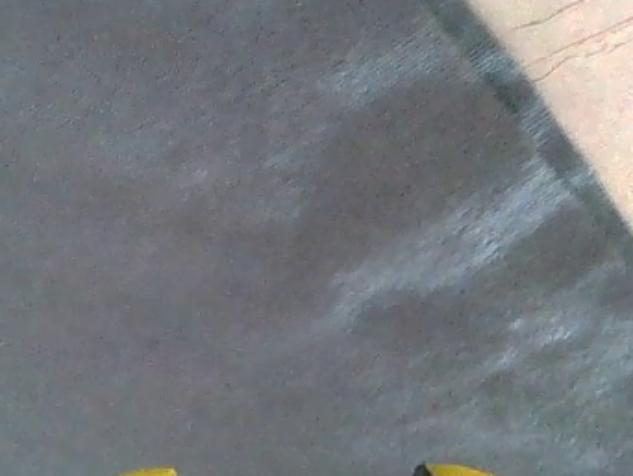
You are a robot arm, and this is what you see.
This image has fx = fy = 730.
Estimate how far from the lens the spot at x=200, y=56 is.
roughly 4.9in
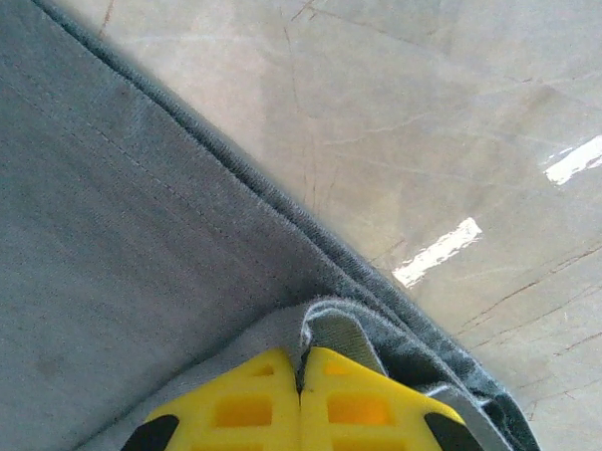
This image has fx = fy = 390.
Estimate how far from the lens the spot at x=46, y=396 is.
roughly 6.2in
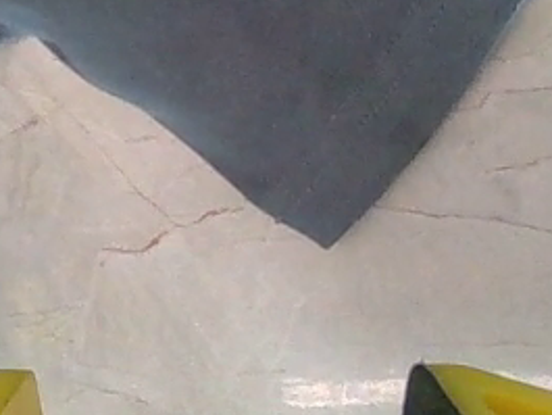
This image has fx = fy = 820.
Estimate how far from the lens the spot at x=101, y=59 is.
roughly 8.6in
